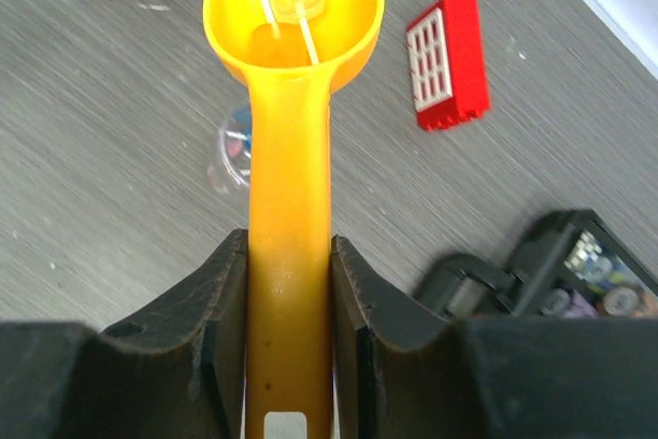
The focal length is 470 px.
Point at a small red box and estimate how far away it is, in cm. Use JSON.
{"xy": [447, 62], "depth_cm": 37.6}
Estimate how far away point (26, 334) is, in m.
0.03
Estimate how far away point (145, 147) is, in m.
0.36
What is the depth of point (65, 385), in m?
0.03
